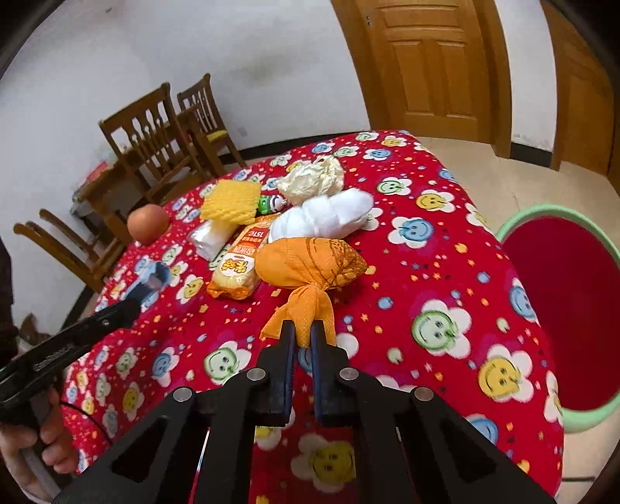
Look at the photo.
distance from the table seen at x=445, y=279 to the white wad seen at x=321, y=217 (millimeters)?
approx 98 mm

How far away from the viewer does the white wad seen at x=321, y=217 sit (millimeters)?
The depth is 170 mm.

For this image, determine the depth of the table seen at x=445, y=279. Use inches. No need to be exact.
Maybe 6 in.

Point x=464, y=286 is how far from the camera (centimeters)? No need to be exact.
13 cm from the camera.

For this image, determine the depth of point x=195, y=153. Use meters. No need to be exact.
Depth: 1.09 m.

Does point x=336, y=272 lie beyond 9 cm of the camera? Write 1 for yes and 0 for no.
1

